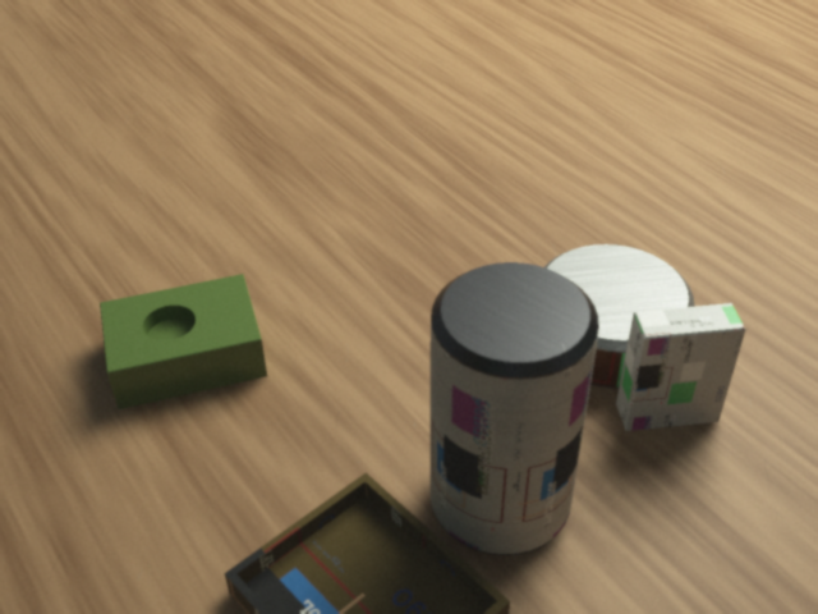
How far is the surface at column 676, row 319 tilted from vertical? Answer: 90°.
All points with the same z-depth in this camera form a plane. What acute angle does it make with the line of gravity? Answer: 42°.
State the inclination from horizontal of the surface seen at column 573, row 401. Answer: 90°.
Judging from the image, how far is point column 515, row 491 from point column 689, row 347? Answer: 12 cm.
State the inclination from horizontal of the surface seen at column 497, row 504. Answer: 90°.
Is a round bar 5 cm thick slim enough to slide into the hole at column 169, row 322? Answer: Nope.
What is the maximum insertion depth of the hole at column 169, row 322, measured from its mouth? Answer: 1 cm.
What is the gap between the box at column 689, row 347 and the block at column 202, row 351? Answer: 18 cm.
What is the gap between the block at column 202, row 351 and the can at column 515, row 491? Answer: 11 cm.
